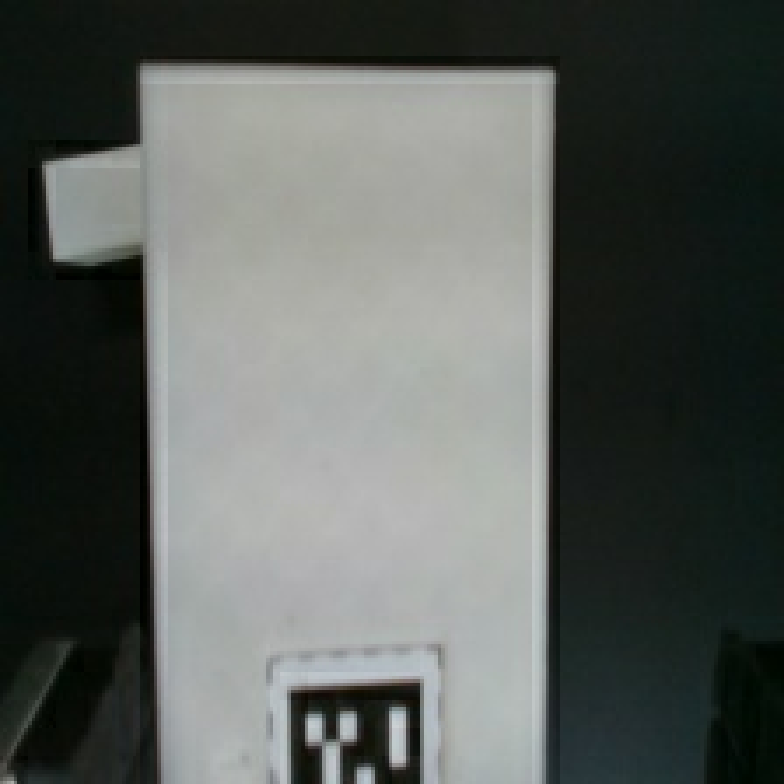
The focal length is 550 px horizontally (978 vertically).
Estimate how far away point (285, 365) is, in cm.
7.7
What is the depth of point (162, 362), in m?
0.076
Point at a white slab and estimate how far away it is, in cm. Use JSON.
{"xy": [348, 267], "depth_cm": 7.6}
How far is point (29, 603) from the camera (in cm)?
24.0
